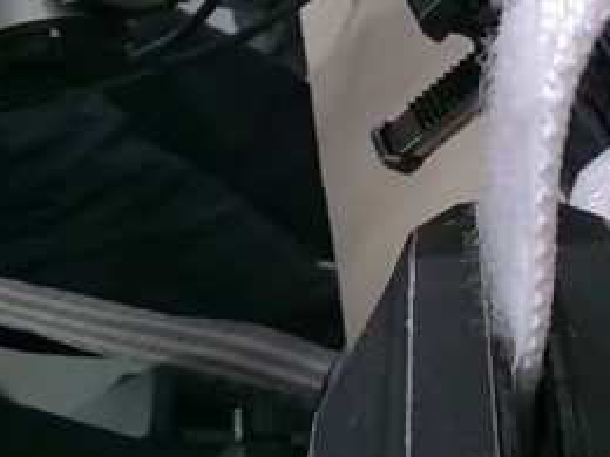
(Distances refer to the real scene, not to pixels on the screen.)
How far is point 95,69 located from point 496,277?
0.960ft

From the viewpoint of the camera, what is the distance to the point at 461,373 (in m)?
0.07

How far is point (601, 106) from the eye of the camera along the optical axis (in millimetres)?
162

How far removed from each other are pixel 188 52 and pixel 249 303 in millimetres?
483

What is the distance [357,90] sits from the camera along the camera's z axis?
1.106 ft

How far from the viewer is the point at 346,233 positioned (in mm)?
315

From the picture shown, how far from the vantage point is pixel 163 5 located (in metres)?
0.32

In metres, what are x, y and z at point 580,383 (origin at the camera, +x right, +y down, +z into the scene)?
(0.020, 0.011, 0.064)

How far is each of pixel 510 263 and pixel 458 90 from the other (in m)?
0.13

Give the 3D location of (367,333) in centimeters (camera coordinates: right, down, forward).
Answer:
(0.5, 0.8, 7.3)

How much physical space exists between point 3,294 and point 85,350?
7.8 centimetres

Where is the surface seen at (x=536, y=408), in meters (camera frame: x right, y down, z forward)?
(0.017, 0.014, 0.069)

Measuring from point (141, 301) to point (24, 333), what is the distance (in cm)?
9.7

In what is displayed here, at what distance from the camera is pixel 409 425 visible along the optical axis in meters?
0.06

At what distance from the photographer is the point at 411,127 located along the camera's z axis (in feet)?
0.68

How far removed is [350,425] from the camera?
6.7 cm

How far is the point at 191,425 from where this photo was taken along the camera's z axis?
2.313 ft
